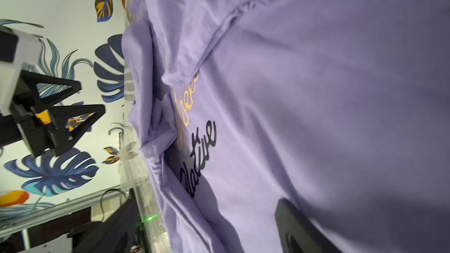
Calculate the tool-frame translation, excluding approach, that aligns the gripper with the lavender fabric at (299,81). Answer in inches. right by 1.5 inches / up by 2.6 inches
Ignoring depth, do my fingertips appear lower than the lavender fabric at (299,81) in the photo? yes
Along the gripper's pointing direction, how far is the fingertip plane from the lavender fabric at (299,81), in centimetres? 1.1 centimetres
